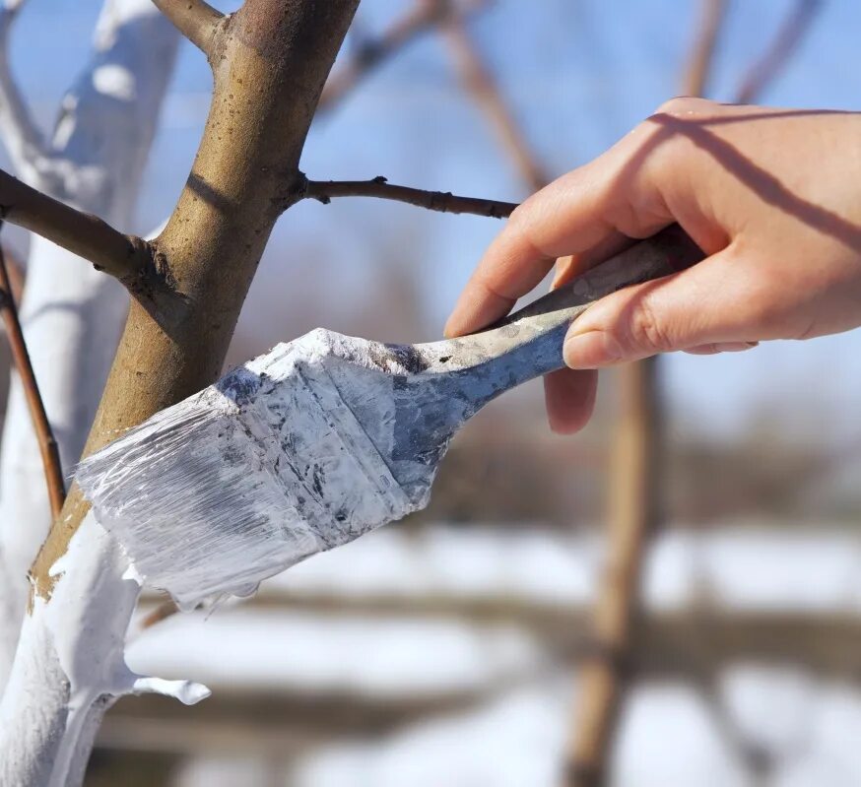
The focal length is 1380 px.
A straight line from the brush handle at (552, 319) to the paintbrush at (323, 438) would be 3 inches long.
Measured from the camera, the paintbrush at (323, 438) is 16 inches away.
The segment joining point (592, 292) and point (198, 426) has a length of 5 inches.
